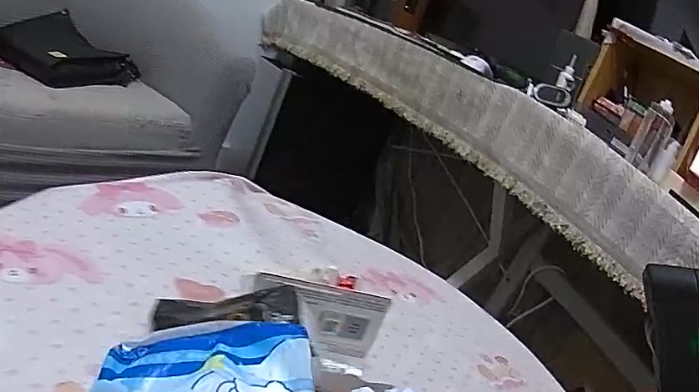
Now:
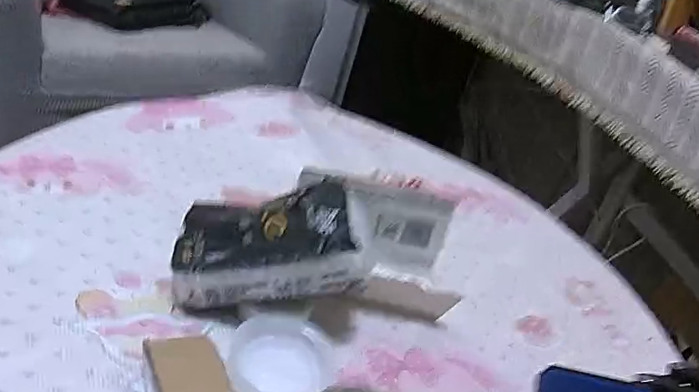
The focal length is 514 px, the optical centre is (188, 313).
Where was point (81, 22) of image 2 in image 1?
[15, 72]
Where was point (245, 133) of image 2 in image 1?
[192, 221]
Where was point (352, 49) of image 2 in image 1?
[273, 112]
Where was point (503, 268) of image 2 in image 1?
[425, 350]
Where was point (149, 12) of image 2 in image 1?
[82, 67]
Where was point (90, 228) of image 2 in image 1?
[59, 317]
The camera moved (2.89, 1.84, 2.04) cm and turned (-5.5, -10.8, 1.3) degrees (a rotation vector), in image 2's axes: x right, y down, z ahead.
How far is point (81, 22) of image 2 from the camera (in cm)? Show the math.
Same point in image 1: (15, 72)
Lens distortion: too large to triangulate
Estimated depth ~ 103.2 cm
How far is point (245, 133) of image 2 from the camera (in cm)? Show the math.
Same point in image 1: (192, 221)
Lens distortion: too large to triangulate
Estimated depth ~ 31.8 cm
